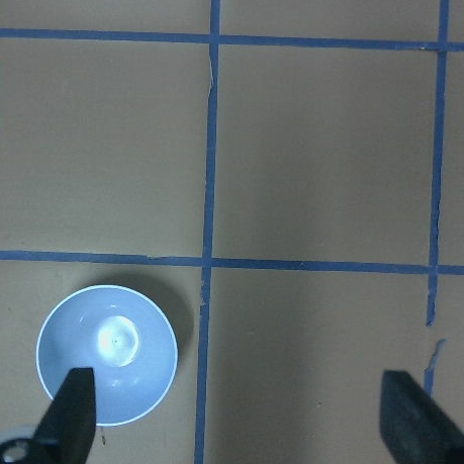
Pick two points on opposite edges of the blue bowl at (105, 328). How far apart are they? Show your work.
Real size ≈ 13.7 cm
Opposite edges: (47, 317), (168, 387)
Size in pixels = √((168 − 47)² + (387 − 317)²) = 140 px
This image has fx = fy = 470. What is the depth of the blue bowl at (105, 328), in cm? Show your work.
Depth = focal length × real size / size in pixels = 470 × 13.7 / 140 = 46.0 cm
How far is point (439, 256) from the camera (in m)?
0.498
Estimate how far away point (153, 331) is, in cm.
48.4
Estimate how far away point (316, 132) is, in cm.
50.2
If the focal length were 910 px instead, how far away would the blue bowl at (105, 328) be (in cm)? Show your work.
Depth = focal length × real size / size in pixels = 910 × 13.7 / 140 = 89.0 cm
